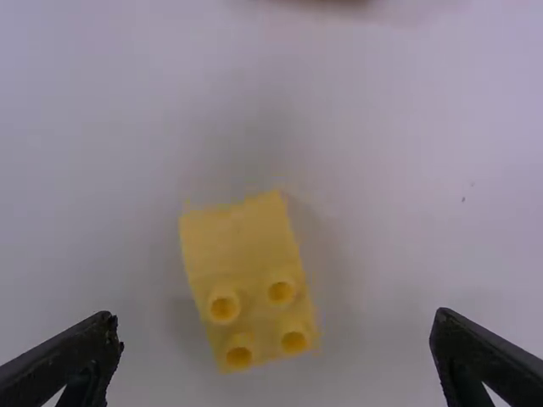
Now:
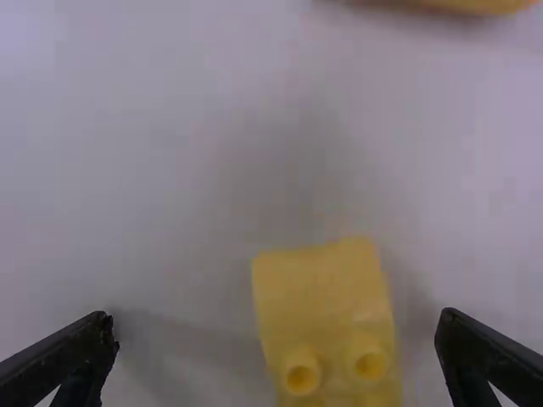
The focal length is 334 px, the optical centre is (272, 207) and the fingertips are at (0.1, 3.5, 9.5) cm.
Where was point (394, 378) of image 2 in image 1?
[306, 304]
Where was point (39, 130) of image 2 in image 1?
out of view
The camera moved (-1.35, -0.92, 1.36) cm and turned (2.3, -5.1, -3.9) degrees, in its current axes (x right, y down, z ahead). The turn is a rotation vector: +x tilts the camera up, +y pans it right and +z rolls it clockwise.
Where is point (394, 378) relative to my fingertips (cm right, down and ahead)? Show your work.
Same point in image 1: (306, 304)
Lens distortion: small
With the camera's turn undone = (306, 304) rotated by (-2.3, 5.1, 3.9) degrees = (330, 323)
Disparity in x = 330 - 394 = -64 px
Pixels from centre = 330 - 272 = 58 px
Depth = (focal length × move right - pixels from centre × move ahead) / disparity = (334 × (-1.35) - 58 × 1.36) / (-64) = (-450.9 - 78.88) / (-64) = -529.78 / (-64) = 8.3 cm
Right of the camera = (x - centre x) × depth / focal length = (394 - 272) × 8.3 / 334 = 3.0 cm
Down from the camera = (y - centre y) × depth / focal length = (378 - 207) × 8.3 / 334 = 4.2 cm
From the fingertips = (right, down, depth) - fingertips = (3.0, 4.2, 8.3) - (0.1, 3.5, 9.5) = (2.9, 0.7, -1.2) cm
Between the fingers? maybe
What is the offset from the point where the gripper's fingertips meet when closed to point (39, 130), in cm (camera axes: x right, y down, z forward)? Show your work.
Same point in image 1: out of view, so can't triangulate
Estimated depth ≈ 8.7 cm
Right of the camera = (x - centre x) × depth / focal length = (39 - 272) × 8.7 / 334 = -6.1 cm
Down from the camera = (y - centre y) × depth / focal length = (130 - 207) × 8.7 / 334 = -2.0 cm
From the fingertips = (right, down, depth) - fingertips = (-6.1, -2.0, 8.7) - (0.1, 3.5, 9.5) = (-6.2, -5.5, -0.8) cm
Between the fingers? no
